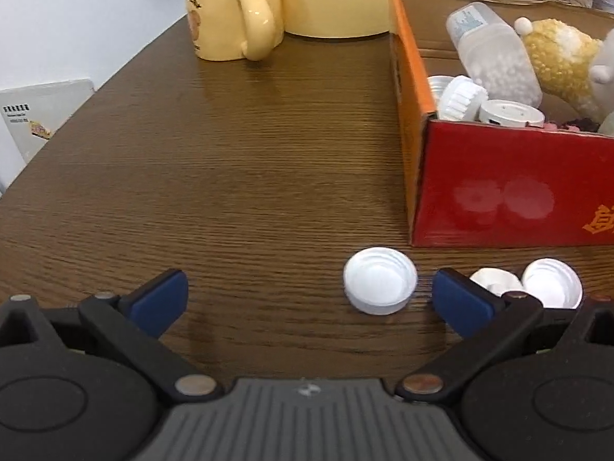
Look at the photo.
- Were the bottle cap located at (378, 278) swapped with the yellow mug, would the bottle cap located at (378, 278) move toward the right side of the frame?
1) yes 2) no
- 2
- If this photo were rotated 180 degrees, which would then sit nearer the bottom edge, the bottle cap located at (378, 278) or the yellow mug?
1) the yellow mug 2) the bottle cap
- 1
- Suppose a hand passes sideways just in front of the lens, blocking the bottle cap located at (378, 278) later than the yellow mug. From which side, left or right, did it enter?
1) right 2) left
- 2
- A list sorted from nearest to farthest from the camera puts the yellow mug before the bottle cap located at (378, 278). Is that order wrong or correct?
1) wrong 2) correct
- 1
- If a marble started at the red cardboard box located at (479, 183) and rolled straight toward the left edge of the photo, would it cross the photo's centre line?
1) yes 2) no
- 1
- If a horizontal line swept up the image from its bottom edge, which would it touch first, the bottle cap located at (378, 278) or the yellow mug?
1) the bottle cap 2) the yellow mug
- 1
